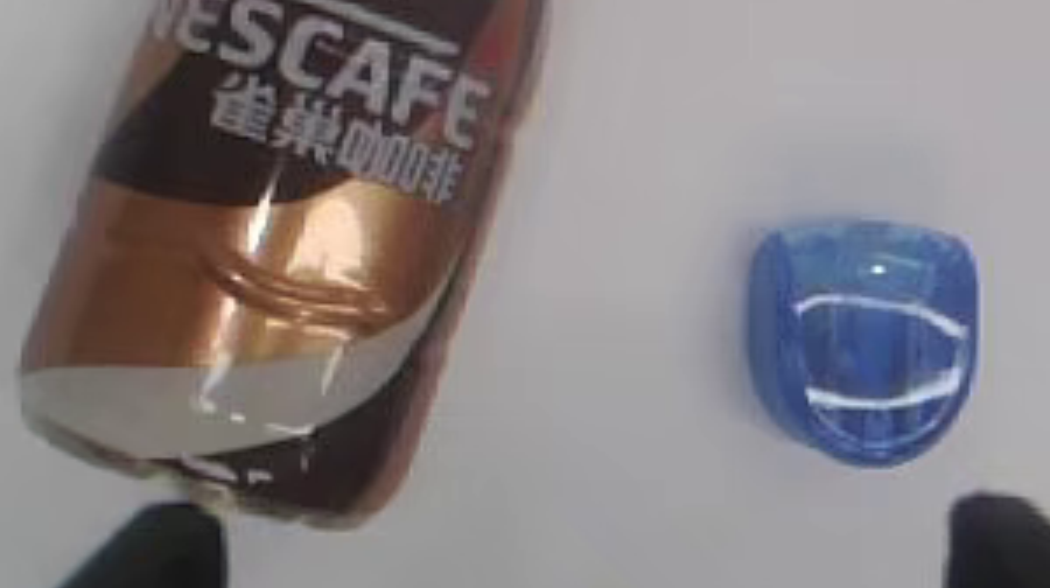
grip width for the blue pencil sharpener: 3.7 cm
